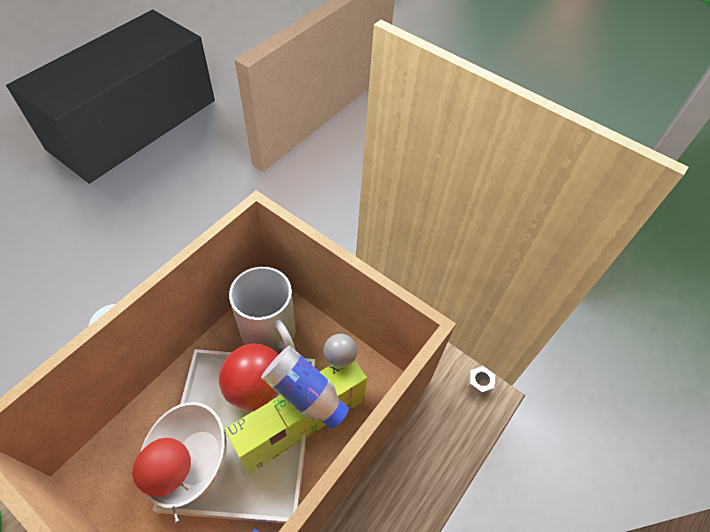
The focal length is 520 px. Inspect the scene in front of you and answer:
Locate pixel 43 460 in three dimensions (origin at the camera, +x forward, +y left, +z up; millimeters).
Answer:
(588, 353, -221)

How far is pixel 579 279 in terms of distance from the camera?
97.4 cm

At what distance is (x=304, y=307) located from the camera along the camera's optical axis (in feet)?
2.49

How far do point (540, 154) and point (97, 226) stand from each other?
1.56 metres

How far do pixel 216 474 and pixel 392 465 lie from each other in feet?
0.70

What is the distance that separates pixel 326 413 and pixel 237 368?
12.8 cm

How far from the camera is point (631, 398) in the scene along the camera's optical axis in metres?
1.56

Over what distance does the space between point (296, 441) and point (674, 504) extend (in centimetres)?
127.9

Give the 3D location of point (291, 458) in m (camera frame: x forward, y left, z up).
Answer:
(0.637, 0.078, -0.237)

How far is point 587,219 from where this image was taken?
2.857 ft

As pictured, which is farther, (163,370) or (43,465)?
(163,370)

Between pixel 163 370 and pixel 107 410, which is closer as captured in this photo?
pixel 107 410

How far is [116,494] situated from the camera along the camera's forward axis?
60.9 cm

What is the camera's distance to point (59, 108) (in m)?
1.72

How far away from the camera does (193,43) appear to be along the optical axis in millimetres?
1964

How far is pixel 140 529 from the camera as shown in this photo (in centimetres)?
59.0

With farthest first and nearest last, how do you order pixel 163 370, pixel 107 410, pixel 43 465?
pixel 163 370 → pixel 107 410 → pixel 43 465

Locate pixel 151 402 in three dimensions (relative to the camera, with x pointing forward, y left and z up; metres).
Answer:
(0.671, 0.263, -0.177)

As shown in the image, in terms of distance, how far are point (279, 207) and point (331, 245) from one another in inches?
3.40

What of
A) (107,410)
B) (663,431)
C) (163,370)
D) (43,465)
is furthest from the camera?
(663,431)

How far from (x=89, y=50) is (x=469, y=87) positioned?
1633 mm

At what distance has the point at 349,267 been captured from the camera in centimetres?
61.0

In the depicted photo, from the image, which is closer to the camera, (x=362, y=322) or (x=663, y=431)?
(x=362, y=322)
